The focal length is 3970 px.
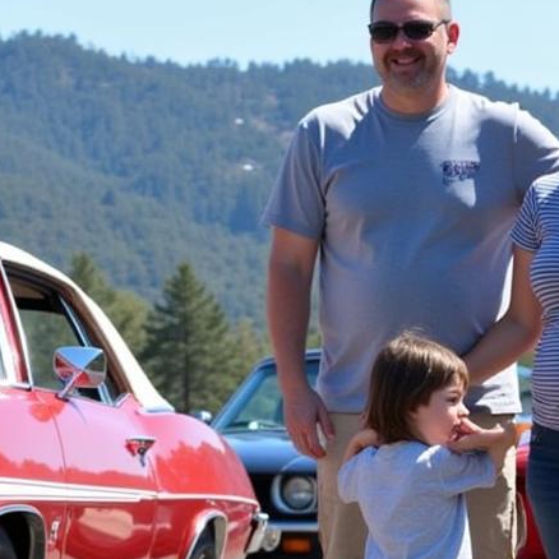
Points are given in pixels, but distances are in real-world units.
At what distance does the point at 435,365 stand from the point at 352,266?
175 centimetres

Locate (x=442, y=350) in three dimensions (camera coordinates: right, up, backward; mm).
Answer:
(388, -169, -9459)

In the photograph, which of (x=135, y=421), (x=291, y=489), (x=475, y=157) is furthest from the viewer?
(x=291, y=489)

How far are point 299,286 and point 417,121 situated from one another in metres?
0.58

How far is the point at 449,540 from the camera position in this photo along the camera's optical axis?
9.37 m

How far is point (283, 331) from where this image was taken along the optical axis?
1128cm

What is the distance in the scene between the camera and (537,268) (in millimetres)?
10032

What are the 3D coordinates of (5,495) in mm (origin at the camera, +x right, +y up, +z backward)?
(-789, -623, -11419)

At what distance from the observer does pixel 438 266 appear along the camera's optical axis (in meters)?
10.9

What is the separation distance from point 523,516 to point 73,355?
61.1 inches

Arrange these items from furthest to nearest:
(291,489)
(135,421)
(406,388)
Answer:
(291,489)
(135,421)
(406,388)

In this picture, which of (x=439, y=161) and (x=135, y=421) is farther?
(x=135, y=421)

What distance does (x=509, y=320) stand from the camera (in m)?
10.6

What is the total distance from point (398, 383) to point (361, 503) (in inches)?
13.4

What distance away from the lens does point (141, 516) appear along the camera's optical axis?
13625mm

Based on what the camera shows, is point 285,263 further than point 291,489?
No

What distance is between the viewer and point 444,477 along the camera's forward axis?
930 cm

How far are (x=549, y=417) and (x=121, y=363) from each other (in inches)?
198

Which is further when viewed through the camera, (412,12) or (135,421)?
(135,421)

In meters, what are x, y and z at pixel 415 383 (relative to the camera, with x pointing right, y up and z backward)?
(0.32, -0.24, -9.30)

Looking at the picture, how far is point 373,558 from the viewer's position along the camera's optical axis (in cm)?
949

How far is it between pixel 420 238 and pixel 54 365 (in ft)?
7.83

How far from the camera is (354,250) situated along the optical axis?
1103 centimetres
